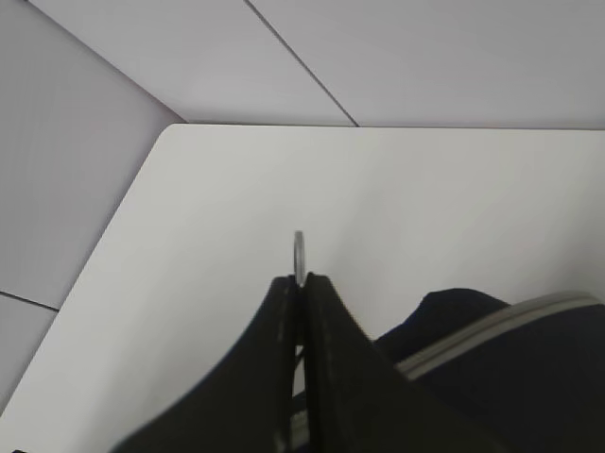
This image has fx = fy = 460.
The distance between the lens and the spot at (63, 83) is 67.5cm.
From where the picture was taken, the spot at (103, 378) is about 55.7cm away.
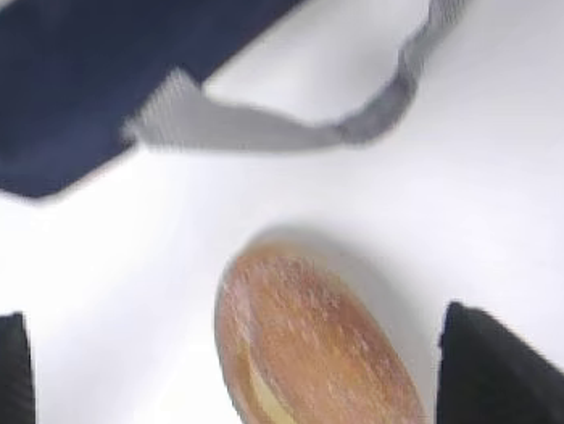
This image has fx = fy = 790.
The distance between the lens and the bread near (321, 373) is 29.2cm.
From where the picture was taken, the spot at (335, 305) is about 30.6cm away.
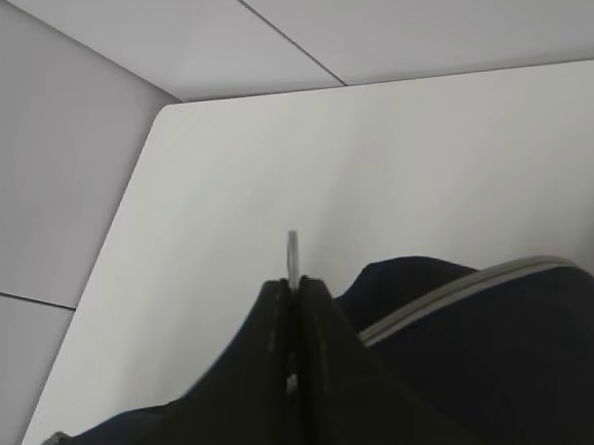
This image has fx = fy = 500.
The distance between the lens and the spot at (454, 139) is 35.4cm.
From where the picture was taken, the spot at (490, 255) is about 30.6cm away.
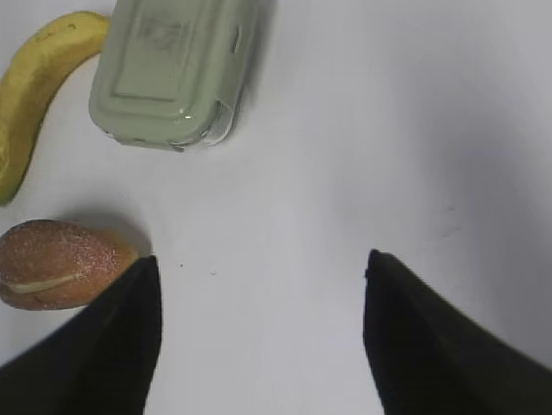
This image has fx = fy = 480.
The distance between the lens and the lunch box near (175, 51) is 31.1cm.
From where the picture was taken, the bread near (56, 263) is about 31.8cm away.
